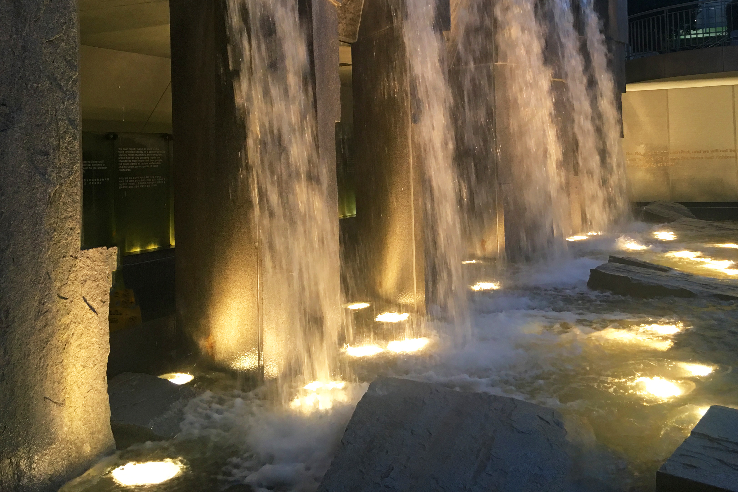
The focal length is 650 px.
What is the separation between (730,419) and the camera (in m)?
3.54

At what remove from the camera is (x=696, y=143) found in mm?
20906

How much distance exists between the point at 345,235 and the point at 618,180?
10.4 m

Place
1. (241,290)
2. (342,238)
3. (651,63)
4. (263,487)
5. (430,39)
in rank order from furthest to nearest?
(651,63), (342,238), (430,39), (241,290), (263,487)

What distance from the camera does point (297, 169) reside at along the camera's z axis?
5.57 meters

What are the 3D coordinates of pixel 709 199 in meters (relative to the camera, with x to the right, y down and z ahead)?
(10.93, -1.50, 20.98)

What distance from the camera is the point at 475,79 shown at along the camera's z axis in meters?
11.2

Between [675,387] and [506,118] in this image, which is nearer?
[675,387]

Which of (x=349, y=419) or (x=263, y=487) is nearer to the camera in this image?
(x=263, y=487)

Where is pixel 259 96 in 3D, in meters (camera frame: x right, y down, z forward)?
(-0.88, -1.21, 5.29)

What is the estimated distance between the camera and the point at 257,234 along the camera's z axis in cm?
517

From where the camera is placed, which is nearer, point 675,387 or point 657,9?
point 675,387

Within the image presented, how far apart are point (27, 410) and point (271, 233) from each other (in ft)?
7.90

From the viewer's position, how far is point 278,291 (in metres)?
5.36

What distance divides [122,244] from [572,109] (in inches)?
472

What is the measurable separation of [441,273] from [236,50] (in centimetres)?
416

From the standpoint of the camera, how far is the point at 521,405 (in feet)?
12.7

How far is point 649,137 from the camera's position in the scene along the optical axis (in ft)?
71.4

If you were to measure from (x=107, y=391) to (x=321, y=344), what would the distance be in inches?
81.9

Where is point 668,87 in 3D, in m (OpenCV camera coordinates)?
(9.56, -5.04, 20.83)

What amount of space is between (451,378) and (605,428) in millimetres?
1370

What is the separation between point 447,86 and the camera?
9.16m

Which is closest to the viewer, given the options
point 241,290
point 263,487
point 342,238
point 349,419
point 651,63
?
point 263,487
